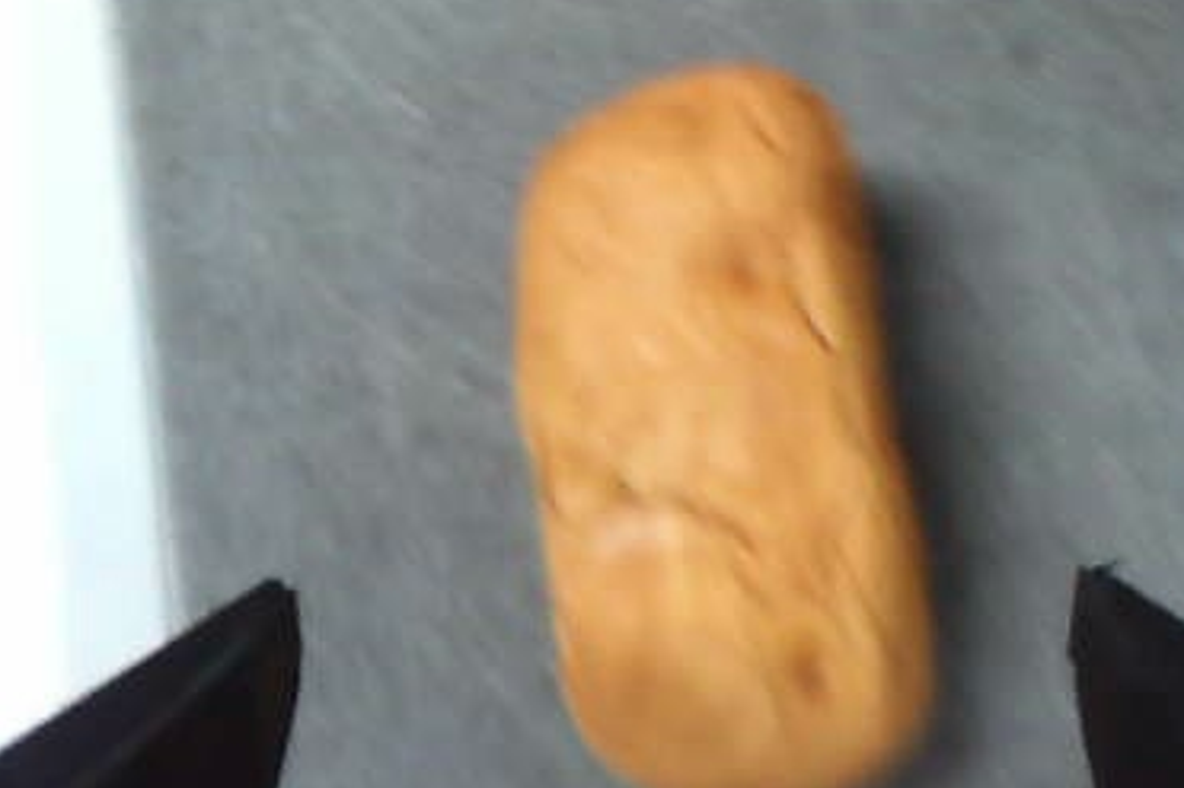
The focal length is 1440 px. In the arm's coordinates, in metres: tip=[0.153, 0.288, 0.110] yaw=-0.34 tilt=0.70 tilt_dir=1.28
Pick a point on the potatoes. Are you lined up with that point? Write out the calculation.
Potatoes: pixel (726, 432)
Going straight down, the gripper lands at: (703, 661)
Gap right in the picture ≈ 0.003 m
Gap up in the picture ≈ 0.025 m
Picture right, in the arm's axes = (cos(yaw), sin(yaw)) = (cos(-0.34), sin(-0.34)) = (0.943, -0.333)
Picture up, in the arm's axes = (-sin(yaw), cos(yaw)) = (0.333, 0.943)
Move = gap right · picture right + gap up · picture up = 0.003 · (0.943, -0.333) + 0.025 · (0.333, 0.943) = (0.011, 0.023) m
New position = tip + move = (0.153, 0.288) + (0.011, 0.023) = (0.164, 0.311) m
Length of the move = √(0.011² + 0.023²) = 0.025 m
Lined up (within 0.02 m)? 0.025 ≥ 0.02, so no
